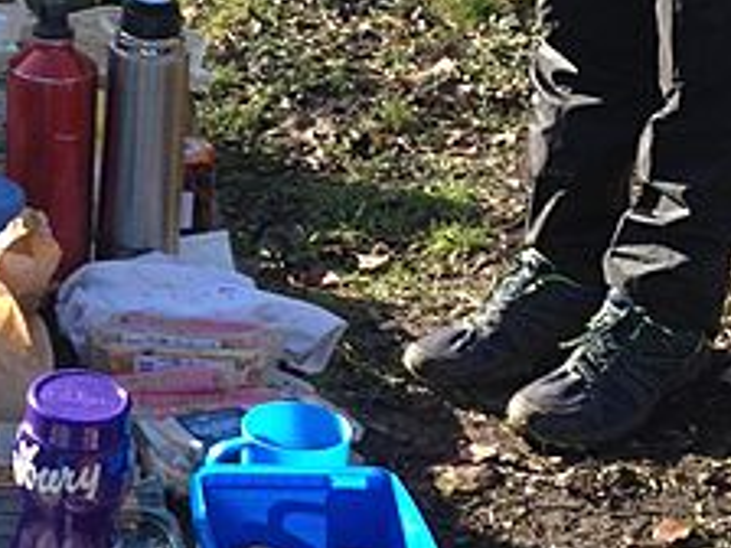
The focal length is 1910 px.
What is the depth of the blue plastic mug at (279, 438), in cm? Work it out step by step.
Endpoints: (205, 456), (353, 456)
True size ≈ 23.8 cm
Apparent size = 353 - 205 = 148 px
Depth = focal length * true size / apparent size = 1910 * 23.8 / 148 = 307.1 cm
